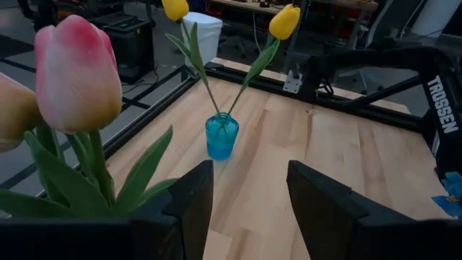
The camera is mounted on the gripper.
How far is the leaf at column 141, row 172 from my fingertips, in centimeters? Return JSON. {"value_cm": 7.8}
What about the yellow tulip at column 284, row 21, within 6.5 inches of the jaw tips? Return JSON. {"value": false}
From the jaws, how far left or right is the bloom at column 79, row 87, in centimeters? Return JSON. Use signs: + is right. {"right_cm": -6.8}
